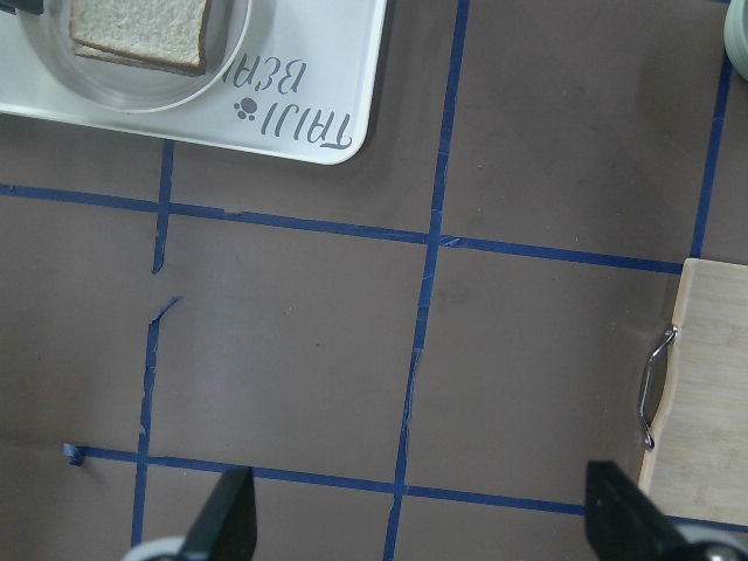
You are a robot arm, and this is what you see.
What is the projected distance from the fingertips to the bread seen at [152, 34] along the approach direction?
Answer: about 297 mm
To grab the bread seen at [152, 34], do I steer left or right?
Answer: left
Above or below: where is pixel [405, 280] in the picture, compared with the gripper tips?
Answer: above
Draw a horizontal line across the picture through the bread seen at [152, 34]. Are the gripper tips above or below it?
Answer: below
